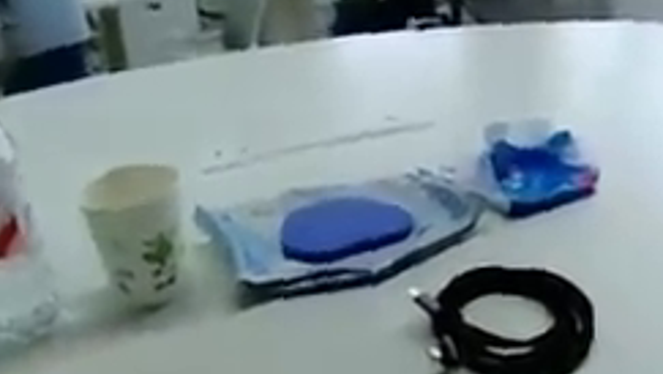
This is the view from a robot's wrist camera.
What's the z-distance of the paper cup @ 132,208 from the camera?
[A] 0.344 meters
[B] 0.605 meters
A
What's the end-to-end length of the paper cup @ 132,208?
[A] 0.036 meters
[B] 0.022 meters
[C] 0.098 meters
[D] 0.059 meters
C
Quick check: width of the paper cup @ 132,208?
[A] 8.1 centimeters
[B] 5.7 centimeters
B
